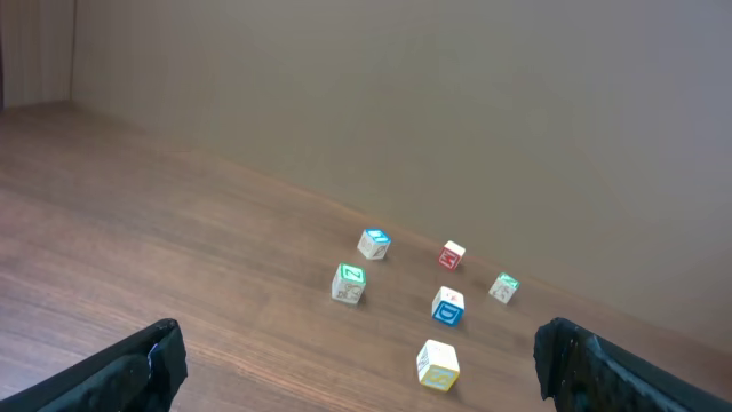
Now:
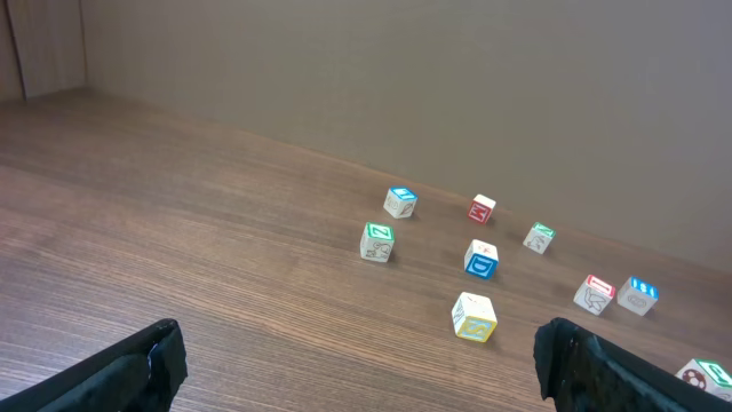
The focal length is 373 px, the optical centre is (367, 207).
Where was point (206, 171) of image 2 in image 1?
[184, 198]
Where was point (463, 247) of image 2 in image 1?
[432, 293]
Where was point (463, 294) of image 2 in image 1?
[429, 342]
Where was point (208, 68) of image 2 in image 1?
[197, 96]
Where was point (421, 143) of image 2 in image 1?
[398, 188]
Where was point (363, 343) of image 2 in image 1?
[328, 388]
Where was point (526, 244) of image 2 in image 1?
[492, 293]
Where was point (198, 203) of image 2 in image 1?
[173, 231]
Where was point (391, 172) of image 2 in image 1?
[367, 213]
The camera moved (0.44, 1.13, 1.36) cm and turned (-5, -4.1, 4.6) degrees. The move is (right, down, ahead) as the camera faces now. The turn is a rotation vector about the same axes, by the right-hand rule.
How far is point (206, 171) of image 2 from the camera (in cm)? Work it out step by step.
Same point in image 1: (184, 198)
Lens distortion: small
With the camera's turn undone = (184, 198) rotated by (5, 4.1, -4.6) degrees = (214, 179)
Disparity in x = 214 - 206 = 8 px, too small to triangulate
Depth by eye ≈ 48.5 cm
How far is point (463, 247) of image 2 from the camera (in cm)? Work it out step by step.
Same point in image 1: (432, 293)
Lens distortion: small
With the camera's turn undone = (432, 293) rotated by (5, 4.1, -4.6) degrees = (464, 254)
Disparity in y = 254 - 247 = 7 px, too small to triangulate
Depth by eye ≈ 48.5 cm
